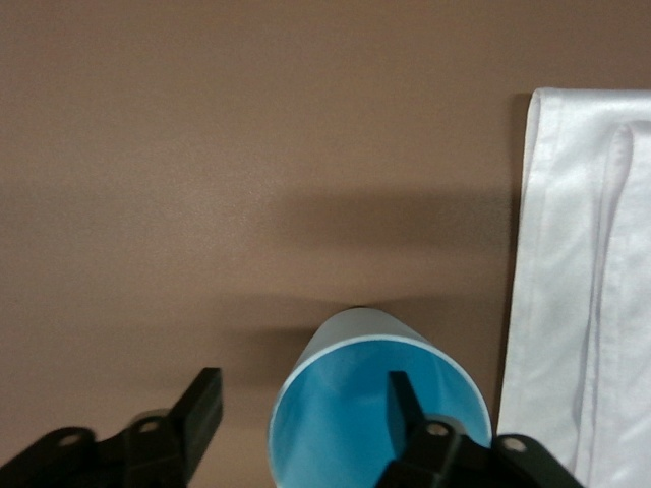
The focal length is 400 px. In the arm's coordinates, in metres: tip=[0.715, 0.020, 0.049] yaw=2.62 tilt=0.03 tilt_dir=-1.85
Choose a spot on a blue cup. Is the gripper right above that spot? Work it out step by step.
Blue cup: at (329, 427)
Spot straight below the gripper: (310, 357)
Gap right in the image ≈ 0.010 m
Gap up in the image ≈ -0.027 m
Image right, in the arm's axes = (cos(yaw), sin(yaw)) = (cos(2.62), sin(2.62)) = (-0.867, 0.498)
Image up, in the arm's axes = (-sin(yaw), cos(yaw)) = (-0.498, -0.867)
Move = gap right × image right + gap up × image up = 0.010 × (-0.867, 0.498) + (-0.027) × (-0.498, -0.867) = (0.005, 0.028) m
Goal = tip + move = (0.715, 0.020) + (0.005, 0.028) = (0.720, 0.048) m
Length of the move = √(0.005² + 0.028²) = 0.028 m
Lined up (within 0.02 m)? 0.028 ≥ 0.02, so no
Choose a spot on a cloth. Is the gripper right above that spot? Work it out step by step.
Cloth: at (577, 373)
Spot straight below the gripper: (310, 357)
Gap right in the image ≈ 0.145 m
Gap up in the image ≈ -0.011 m
Image right, in the arm's axes = (cos(yaw), sin(yaw)) = (cos(2.62), sin(2.62)) = (-0.867, 0.498)
Image up, in the arm's axes = (-sin(yaw), cos(yaw)) = (-0.498, -0.867)
Move = gap right × image right + gap up × image up = 0.145 × (-0.867, 0.498) + (-0.011) × (-0.498, -0.867) = (-0.120, 0.082) m
Goal = tip + move = (0.715, 0.020) + (-0.120, 0.082) = (0.595, 0.102) m
Length of the move = √((-0.120)² + 0.082²) = 0.145 m
Lined up (within 0.02 m)? 0.145 ≥ 0.02, so no
